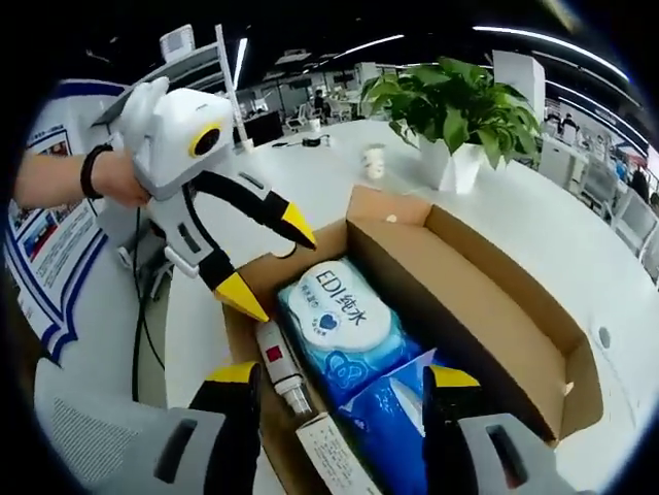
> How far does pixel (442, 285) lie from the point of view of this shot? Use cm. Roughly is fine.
around 17 cm
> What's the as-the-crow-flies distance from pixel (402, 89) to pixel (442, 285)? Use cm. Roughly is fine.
around 39 cm
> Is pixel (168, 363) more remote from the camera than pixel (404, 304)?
yes
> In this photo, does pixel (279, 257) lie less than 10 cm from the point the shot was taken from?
no
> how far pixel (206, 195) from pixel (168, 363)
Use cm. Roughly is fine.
around 65 cm
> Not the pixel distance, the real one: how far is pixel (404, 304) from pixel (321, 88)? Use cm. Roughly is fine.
around 639 cm
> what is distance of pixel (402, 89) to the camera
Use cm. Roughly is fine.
around 31 cm
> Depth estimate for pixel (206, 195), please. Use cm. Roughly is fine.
around 67 cm
